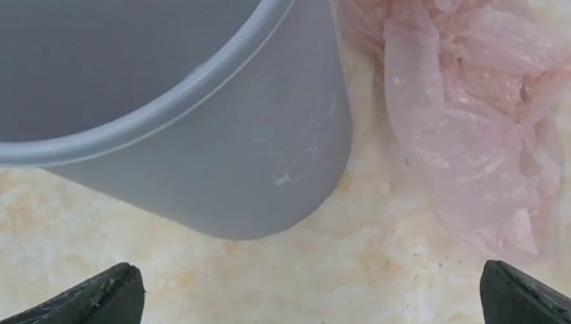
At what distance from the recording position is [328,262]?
0.472 meters

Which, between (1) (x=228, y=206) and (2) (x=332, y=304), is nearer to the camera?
(1) (x=228, y=206)

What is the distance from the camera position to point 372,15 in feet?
1.606

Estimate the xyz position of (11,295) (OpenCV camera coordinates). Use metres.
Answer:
(-0.254, 0.125, 0.541)

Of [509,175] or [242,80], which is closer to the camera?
[242,80]

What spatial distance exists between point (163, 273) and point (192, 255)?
0.100ft

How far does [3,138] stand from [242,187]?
136 millimetres

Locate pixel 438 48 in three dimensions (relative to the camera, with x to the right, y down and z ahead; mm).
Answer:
(118, -87, 438)

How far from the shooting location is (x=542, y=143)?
1.402ft

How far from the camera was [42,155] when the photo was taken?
247 mm

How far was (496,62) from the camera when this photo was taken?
42.8 centimetres

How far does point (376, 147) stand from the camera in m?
0.497

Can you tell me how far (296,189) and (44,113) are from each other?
6.93 inches

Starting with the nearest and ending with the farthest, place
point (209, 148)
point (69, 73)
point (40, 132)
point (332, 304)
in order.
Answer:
point (209, 148), point (40, 132), point (69, 73), point (332, 304)

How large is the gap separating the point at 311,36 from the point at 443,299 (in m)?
0.246

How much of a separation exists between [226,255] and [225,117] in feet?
0.800

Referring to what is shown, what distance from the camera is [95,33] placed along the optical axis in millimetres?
436

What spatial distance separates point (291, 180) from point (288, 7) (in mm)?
174

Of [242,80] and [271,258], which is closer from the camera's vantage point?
[242,80]

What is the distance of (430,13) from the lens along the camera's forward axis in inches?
17.80

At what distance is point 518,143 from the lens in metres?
0.386

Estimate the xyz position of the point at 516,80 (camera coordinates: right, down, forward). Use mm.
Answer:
(178, -63, 433)

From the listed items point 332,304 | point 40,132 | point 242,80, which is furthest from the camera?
point 332,304
